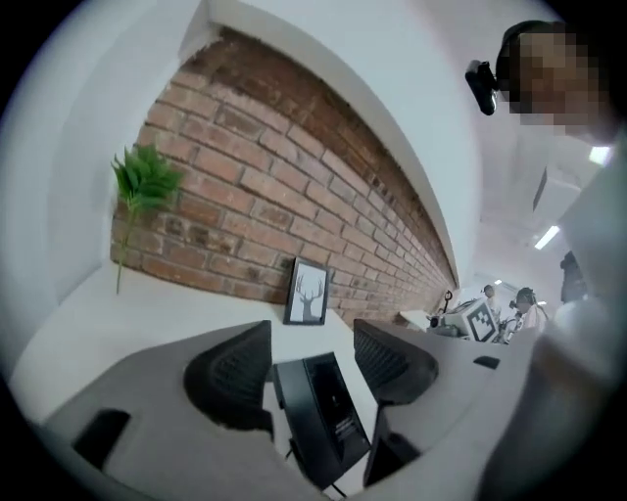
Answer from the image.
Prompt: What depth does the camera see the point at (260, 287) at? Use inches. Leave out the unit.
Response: 17.2

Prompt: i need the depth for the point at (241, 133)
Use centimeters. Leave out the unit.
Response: 28.6

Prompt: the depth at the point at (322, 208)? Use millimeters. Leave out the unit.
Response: 462

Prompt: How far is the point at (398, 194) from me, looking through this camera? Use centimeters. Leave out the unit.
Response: 62.6

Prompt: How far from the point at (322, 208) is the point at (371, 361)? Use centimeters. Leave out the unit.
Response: 43.7

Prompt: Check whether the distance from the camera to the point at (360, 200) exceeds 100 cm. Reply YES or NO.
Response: NO.

